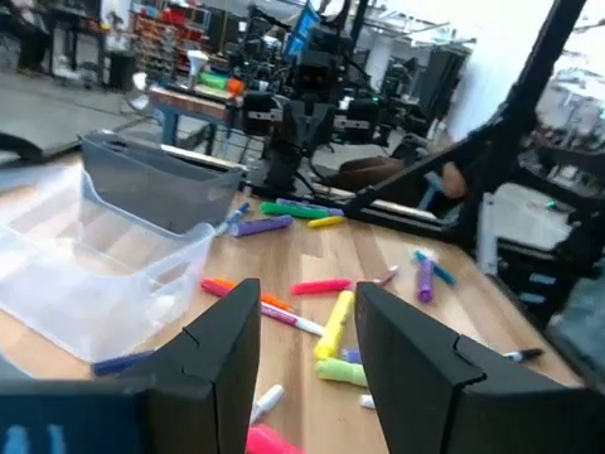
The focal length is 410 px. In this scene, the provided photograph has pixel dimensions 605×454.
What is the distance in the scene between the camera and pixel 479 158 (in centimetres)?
74.6

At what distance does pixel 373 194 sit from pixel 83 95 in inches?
204.28

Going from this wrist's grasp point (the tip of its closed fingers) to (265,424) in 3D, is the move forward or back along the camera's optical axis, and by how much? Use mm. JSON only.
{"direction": "forward", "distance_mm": 176}

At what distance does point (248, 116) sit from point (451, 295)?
1.250 ft

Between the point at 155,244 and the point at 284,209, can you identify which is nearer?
the point at 155,244

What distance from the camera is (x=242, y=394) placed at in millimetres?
77

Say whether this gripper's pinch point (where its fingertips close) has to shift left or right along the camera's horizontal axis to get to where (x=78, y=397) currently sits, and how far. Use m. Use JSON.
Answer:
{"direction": "left", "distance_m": 0.022}

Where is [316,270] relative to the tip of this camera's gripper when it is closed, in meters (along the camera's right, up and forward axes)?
(0.014, -0.037, 0.426)

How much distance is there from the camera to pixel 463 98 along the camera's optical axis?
3610mm

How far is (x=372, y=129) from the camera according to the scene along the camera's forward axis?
0.59m

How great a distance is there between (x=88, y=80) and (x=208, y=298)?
5.11m

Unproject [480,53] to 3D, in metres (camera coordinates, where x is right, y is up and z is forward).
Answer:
(1.469, 1.433, 3.456)

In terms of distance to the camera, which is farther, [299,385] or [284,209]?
[284,209]

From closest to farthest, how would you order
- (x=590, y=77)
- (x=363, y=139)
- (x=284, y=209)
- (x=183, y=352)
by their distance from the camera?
(x=183, y=352), (x=363, y=139), (x=284, y=209), (x=590, y=77)

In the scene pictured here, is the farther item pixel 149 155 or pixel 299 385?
pixel 149 155

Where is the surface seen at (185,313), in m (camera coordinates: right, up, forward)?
(-0.110, -0.081, 0.377)

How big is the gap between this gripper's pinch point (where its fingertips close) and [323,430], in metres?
0.23

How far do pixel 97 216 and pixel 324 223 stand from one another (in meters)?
0.35

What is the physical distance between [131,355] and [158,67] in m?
4.09

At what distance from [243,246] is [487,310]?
33.9 cm

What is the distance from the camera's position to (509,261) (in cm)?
80.4

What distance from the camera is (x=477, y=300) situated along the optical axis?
1.919ft

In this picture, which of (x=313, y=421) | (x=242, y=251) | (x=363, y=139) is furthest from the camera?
(x=363, y=139)

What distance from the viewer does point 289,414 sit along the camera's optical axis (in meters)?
0.30

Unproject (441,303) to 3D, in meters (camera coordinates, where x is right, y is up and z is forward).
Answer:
(0.182, -0.100, 0.546)

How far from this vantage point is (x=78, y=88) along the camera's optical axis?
16.358 ft

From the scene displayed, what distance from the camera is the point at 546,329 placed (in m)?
0.55
